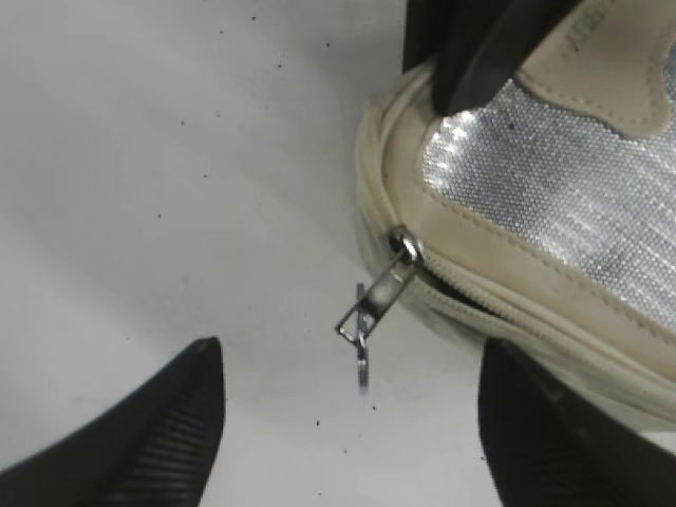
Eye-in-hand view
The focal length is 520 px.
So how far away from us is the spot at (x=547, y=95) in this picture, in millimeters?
131 mm
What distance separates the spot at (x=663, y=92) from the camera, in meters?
0.131 m
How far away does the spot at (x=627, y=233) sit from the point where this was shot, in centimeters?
12.6 cm
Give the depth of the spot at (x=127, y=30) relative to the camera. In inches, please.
11.1 in
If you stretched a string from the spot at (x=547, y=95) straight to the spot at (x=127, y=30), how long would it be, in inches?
9.3 in
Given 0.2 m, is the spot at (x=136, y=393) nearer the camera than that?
yep
